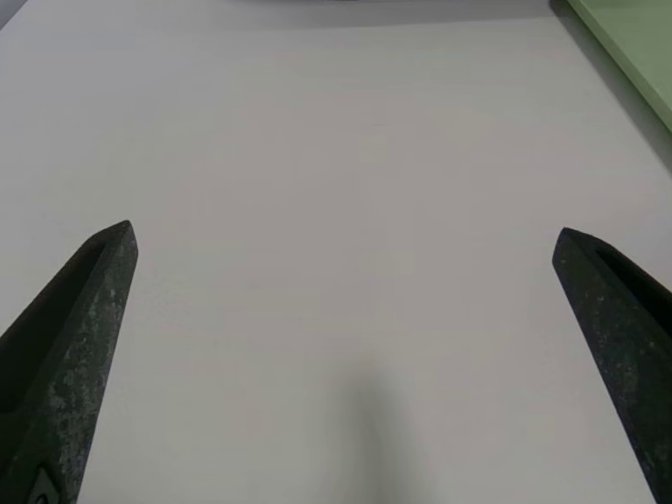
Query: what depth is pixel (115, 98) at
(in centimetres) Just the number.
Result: 33.9
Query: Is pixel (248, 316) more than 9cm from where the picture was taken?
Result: Yes
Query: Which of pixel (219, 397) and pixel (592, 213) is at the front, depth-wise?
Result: pixel (219, 397)
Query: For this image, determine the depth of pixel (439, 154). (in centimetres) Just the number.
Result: 29.0
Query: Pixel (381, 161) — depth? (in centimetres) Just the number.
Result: 28.7
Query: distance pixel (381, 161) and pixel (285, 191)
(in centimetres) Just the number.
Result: 5.2
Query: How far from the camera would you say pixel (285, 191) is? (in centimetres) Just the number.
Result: 27.1
